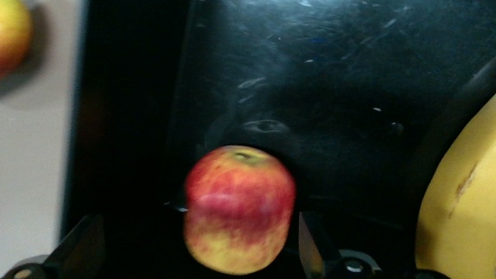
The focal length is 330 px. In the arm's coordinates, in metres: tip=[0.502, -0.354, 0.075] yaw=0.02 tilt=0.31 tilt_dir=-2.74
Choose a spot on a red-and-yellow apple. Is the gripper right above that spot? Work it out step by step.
Red-and-yellow apple: at (239, 207)
Where the gripper would land: (216, 200)
Offset right in the picture ≈ 0.013 m
Offset up in the picture ≈ -0.003 m
Picture right, in the arm's axes = (cos(yaw), sin(yaw)) = (cos(0.02), sin(0.02)) = (1.000, 0.020)
Picture up, in the arm's axes = (-sin(yaw), cos(yaw)) = (-0.020, 1.000)
Move = offset right × picture right + offset up × picture up = 0.013 × (1.000, 0.020) + (-0.003) × (-0.020, 1.000) = (0.013, -0.003) m
Target = tip + move = (0.502, -0.354) + (0.013, -0.003) = (0.515, -0.357) m
Length of the move = √(0.013² + (-0.003)²) = 0.013 m
Lined up (within 0.02 m)? 0.013 < 0.02, so yes
